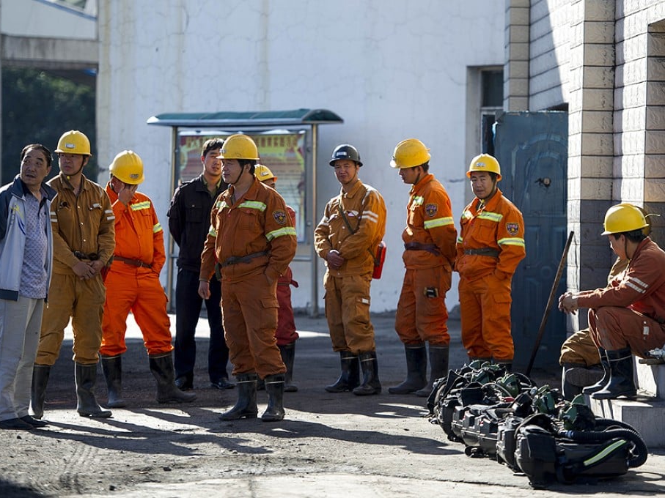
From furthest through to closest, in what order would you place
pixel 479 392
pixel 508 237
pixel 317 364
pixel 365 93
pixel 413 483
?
pixel 365 93
pixel 317 364
pixel 508 237
pixel 479 392
pixel 413 483

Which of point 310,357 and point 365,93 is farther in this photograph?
point 365,93

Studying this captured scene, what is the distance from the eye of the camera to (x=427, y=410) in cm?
1514

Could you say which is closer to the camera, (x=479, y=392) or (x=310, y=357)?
(x=479, y=392)

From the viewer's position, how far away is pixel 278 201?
14217 mm

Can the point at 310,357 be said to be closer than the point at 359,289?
No

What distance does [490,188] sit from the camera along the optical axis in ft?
54.4

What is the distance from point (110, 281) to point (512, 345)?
11.3ft

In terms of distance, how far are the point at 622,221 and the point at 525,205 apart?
5.68 meters

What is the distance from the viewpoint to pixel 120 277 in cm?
1553

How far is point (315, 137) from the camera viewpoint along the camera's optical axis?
2713cm

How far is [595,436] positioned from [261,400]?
5.52 m

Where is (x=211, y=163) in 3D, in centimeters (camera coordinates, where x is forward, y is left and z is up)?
(1742, 109, 77)

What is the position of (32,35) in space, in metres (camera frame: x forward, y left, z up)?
(44.21, 6.82, 4.86)

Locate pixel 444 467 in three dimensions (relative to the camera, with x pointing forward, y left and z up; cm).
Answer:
(1148, -66, -129)

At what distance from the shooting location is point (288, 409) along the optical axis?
50.3ft

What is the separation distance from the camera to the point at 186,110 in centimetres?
2931

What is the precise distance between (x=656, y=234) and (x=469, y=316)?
208cm

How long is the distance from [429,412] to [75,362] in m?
2.72

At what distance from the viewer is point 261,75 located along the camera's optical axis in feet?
94.0

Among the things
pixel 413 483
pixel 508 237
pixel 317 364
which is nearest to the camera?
pixel 413 483

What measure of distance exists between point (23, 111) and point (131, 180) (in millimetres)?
52882

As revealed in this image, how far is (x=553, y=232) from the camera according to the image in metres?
18.9
